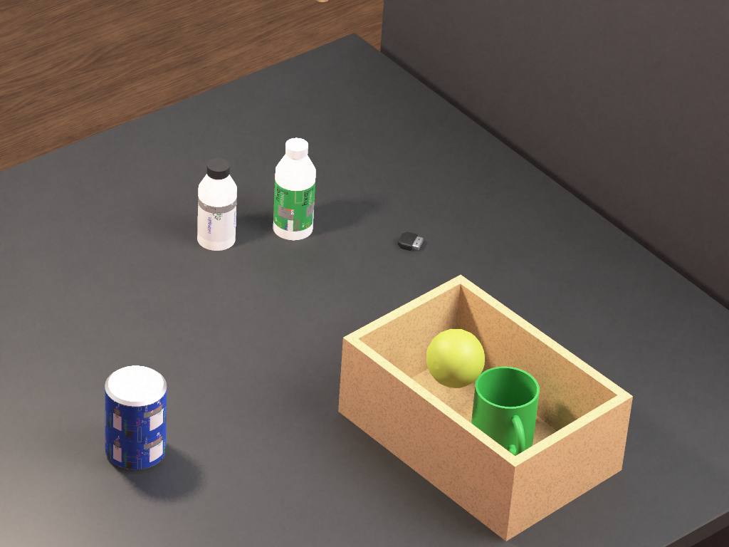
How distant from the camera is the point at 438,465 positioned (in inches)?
130.45

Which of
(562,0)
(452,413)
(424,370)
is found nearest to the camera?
(452,413)

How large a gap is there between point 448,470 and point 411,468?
0.072 meters

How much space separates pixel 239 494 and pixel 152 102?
1891mm

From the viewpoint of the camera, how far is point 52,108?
16.589ft

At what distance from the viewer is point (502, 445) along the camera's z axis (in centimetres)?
336.0

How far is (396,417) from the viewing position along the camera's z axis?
334.1cm

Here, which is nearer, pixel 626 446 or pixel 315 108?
pixel 626 446

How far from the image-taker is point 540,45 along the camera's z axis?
3864 millimetres

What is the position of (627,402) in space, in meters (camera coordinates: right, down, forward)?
(0.317, 0.155, 3.303)

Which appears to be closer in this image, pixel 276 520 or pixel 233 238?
pixel 276 520

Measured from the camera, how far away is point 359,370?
3.362 metres

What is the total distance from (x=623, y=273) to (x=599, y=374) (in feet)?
1.253

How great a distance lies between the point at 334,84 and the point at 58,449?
2.883 feet

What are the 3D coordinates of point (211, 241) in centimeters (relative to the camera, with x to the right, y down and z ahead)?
(-20.4, -4.3, 366.8)

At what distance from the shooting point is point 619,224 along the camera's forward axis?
3.867m

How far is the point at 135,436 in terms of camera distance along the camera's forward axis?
329.0cm
